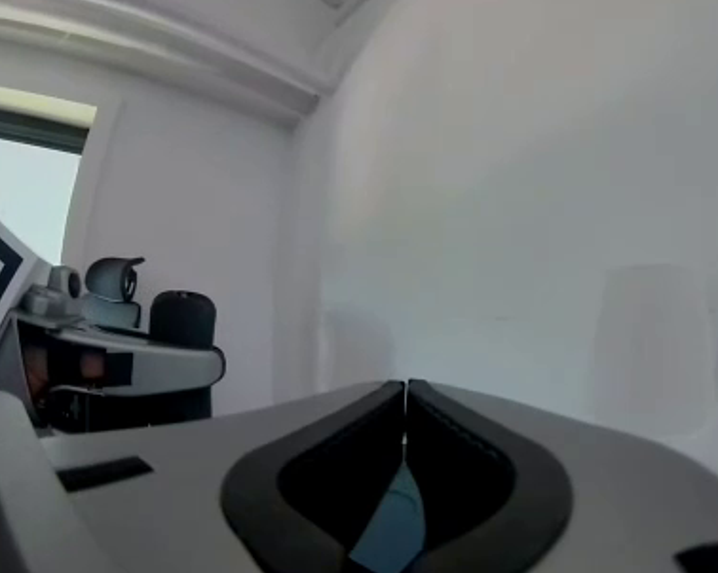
[request] Tell me the distance from the camera to the point at (x=209, y=238). Give it in cm.
[reply] 136.6cm
[request] please estimate depth for the point at (x=555, y=137)
Give it in cm.
[reply] 44.8cm
[request] From the camera's point of view, which is nearer: the point at (x=445, y=18) or the point at (x=318, y=268)?
[reply] The point at (x=445, y=18)
[request] Out of the point at (x=380, y=126) and the point at (x=426, y=321), which is closer in?
[reply] The point at (x=426, y=321)
[request] Can you tell how far the point at (x=646, y=54) is from the camera in cm?
[reply] 26.3cm
[request] Based on this photo, what's the distance between the point at (x=318, y=268) and the point at (x=555, y=137) in cm?
[reply] 96.5cm
